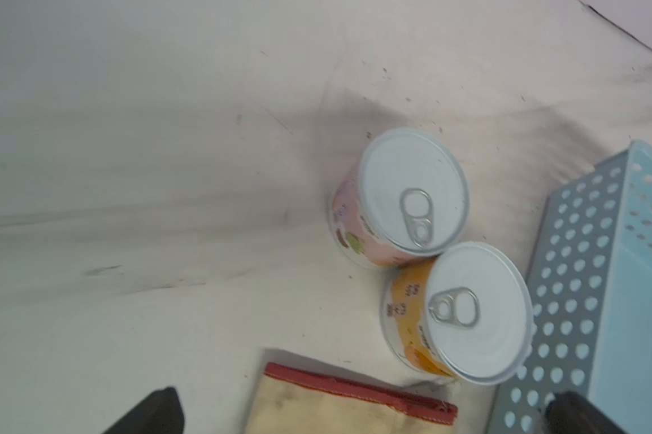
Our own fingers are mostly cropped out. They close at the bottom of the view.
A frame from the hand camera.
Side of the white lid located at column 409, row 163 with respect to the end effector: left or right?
Right.
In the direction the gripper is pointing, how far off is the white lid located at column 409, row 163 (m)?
About 0.154 meters.
